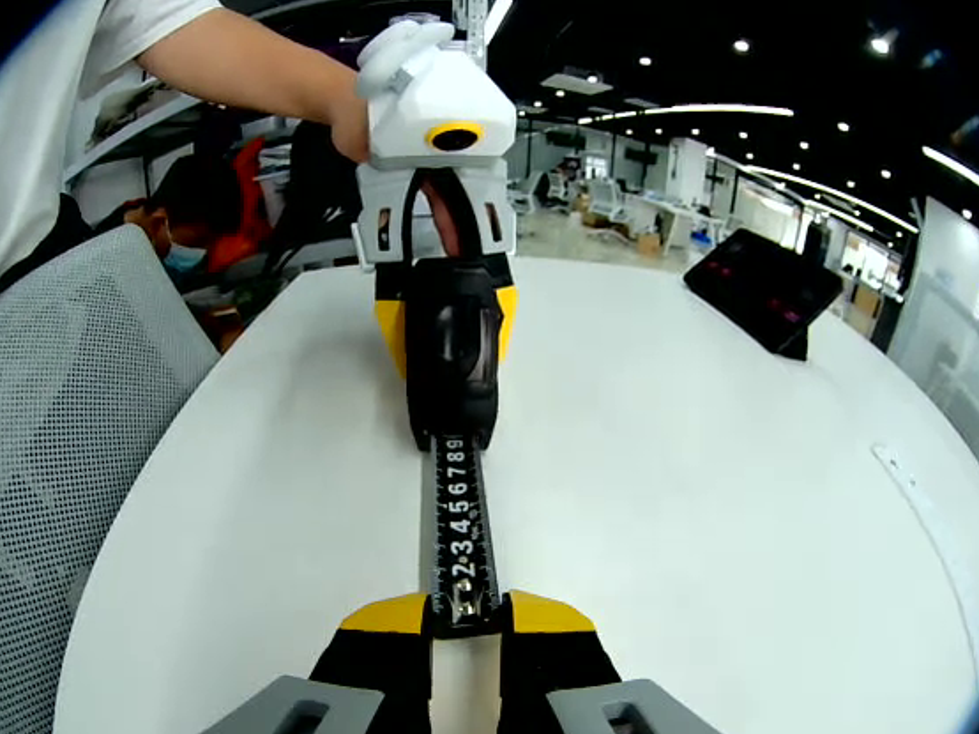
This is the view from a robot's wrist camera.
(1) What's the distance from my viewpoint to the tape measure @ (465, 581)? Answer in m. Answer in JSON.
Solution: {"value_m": 0.119}
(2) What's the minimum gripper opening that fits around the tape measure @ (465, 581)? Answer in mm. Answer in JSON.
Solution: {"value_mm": 21}
